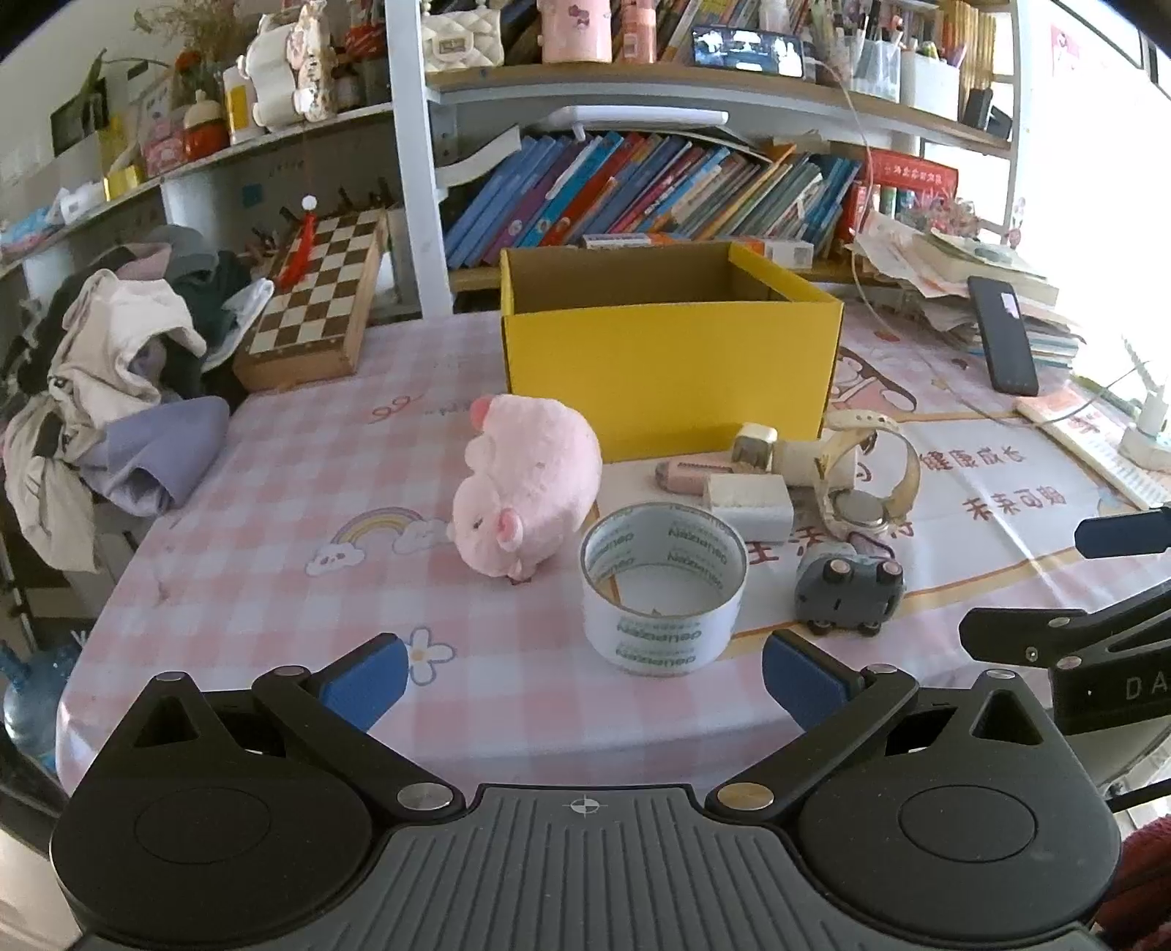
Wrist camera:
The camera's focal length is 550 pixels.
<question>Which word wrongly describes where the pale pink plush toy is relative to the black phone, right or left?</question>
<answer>right</answer>
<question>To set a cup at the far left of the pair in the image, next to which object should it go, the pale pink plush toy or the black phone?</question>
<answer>the pale pink plush toy</answer>
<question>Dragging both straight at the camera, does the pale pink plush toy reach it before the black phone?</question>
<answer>yes</answer>
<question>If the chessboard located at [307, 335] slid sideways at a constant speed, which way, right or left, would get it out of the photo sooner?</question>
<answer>left</answer>
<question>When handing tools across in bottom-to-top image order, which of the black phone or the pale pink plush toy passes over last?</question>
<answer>the black phone</answer>
